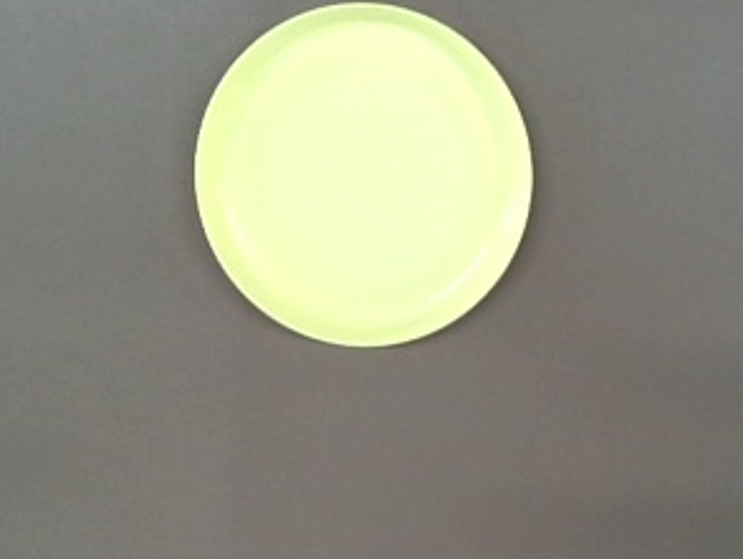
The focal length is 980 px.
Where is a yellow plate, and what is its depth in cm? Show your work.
Location: (365, 147)
Opposite edges: (243, 54), (485, 295)
Apparent span = sqrt((485 - 243)^2 + (295 - 54)^2) = 342 px
Physical span: about 18.7 cm
Distance = focal length * physical span / apparent span = 980 * 18.7 / 342 = 53.6 cm
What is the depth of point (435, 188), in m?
0.55
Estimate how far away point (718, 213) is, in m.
0.56
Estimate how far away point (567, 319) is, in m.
0.57
